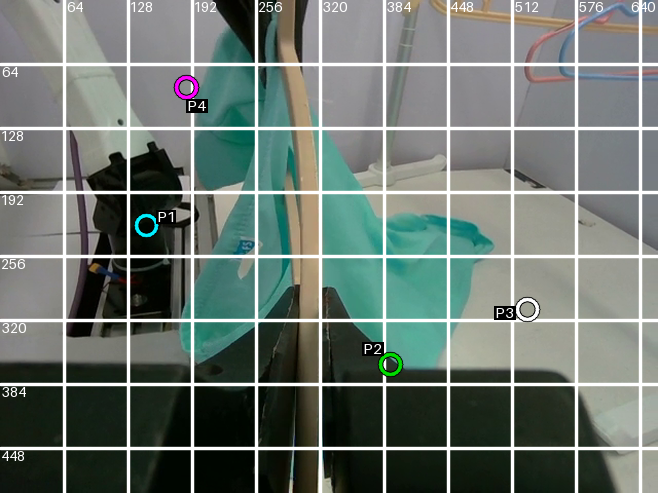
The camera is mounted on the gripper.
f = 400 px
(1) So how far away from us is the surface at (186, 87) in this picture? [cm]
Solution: 71
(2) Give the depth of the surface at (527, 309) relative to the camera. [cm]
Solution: 51
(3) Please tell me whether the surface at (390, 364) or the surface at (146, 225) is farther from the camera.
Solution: surface at (146, 225)
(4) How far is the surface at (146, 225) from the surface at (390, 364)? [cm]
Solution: 44
